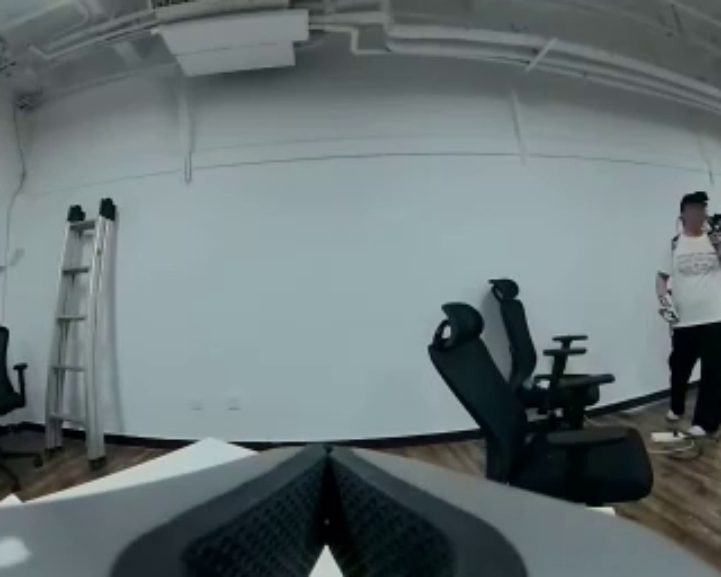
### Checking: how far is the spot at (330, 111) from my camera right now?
6.35 meters

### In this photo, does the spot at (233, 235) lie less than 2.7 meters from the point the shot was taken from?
no

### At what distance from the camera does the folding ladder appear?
5.39 meters

